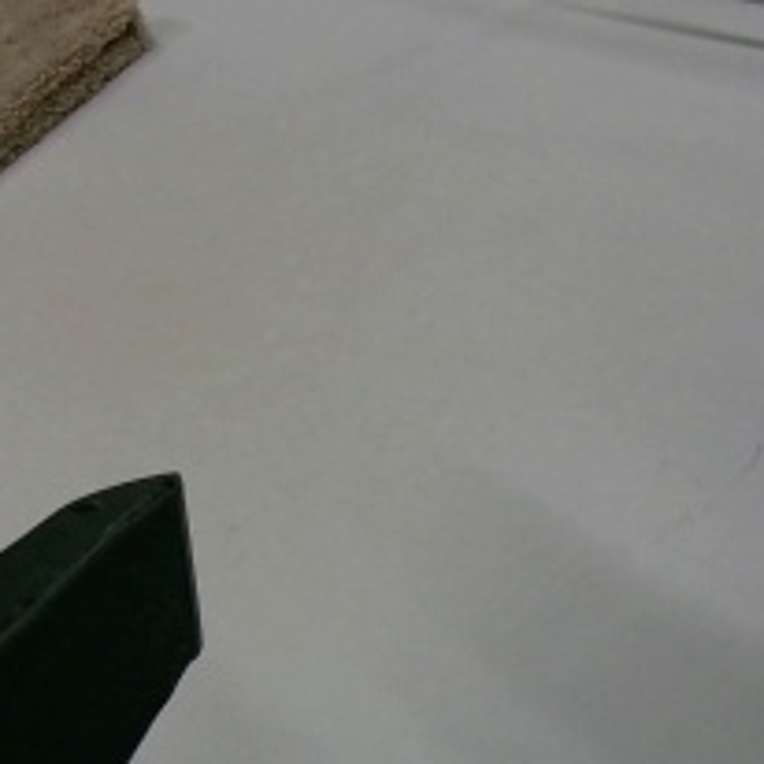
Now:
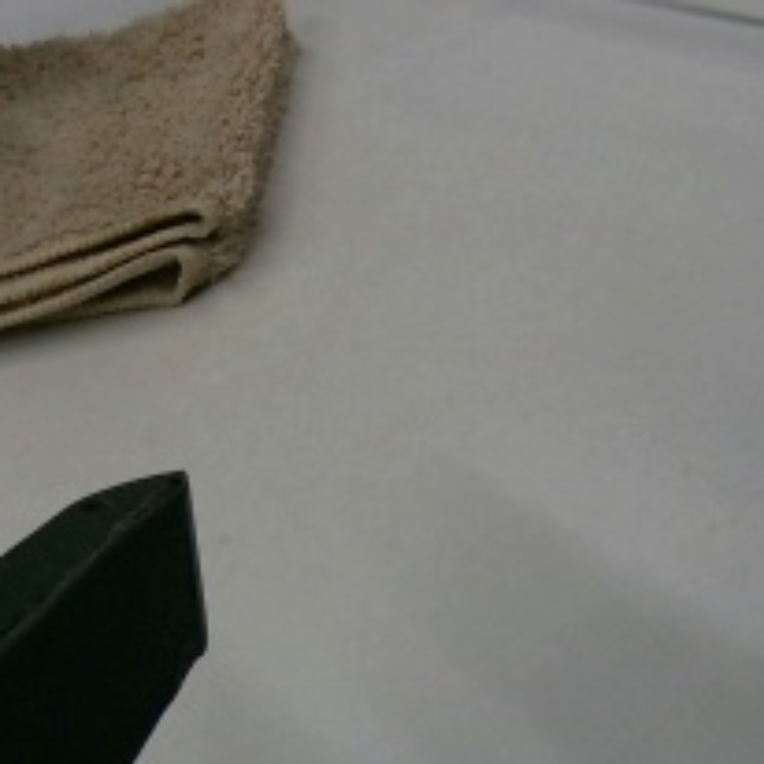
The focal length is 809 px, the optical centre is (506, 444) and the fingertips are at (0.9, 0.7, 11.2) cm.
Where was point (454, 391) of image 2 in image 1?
[451, 390]
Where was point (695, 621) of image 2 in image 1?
[674, 604]
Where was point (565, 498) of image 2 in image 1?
[555, 490]
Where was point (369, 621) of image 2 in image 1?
[369, 606]
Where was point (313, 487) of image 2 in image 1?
[315, 480]
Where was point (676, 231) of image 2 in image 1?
[662, 240]
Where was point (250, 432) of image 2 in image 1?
[253, 427]
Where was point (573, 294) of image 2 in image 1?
[564, 299]
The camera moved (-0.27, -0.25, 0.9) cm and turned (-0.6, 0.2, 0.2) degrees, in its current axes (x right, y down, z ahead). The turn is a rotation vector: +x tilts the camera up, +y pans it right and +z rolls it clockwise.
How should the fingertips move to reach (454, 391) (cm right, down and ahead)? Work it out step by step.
Match in image 1: (451, 390)
Lens distortion: small
With the camera's turn undone = (451, 390) rotated by (0.6, -0.2, -0.2) degrees = (448, 382)
Shift in y = 382 - 391 = -9 px, too small to triangulate
Estimated depth ≈ 16.7 cm
Right of the camera = (x - centre x) * depth / focal length = (454 - 506) * 16.7 / 809 = -1.1 cm
Down from the camera = (y - centre y) * depth / focal length = (391 - 444) * 16.7 / 809 = -1.1 cm
From the fingertips = (right, down, depth) - fingertips = (-1.1, -1.1, 16.7) - (0.9, 0.7, 11.2) = (-2.0, -1.8, 5.5) cm
Between the fingers? no
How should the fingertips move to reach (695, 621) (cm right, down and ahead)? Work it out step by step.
Match in image 1: (674, 604)
Lens distortion: small
With the camera's turn undone = (674, 604) rotated by (0.6, -0.2, -0.2) degrees = (671, 595)
Shift in y = 595 - 621 = -26 px
Pixels from centre = 595 - 444 = 151 px
Depth = (focal length * move down - pixels from centre * move ahead) / shift = (809 * (-0.25) - 151 * 0.9) / (-26) = (-202.25 - 135.9) / (-26) = -338.15 / (-26) = 13.0 cm
Right of the camera = (x - centre x) * depth / focal length = (695 - 506) * 13.0 / 809 = 3.0 cm
Down from the camera = (y - centre y) * depth / focal length = (621 - 444) * 13.0 / 809 = 2.8 cm
From the fingertips = (right, down, depth) - fingertips = (3.0, 2.8, 13.0) - (0.9, 0.7, 11.2) = (2.1, 2.1, 1.8) cm
Between the fingers? no
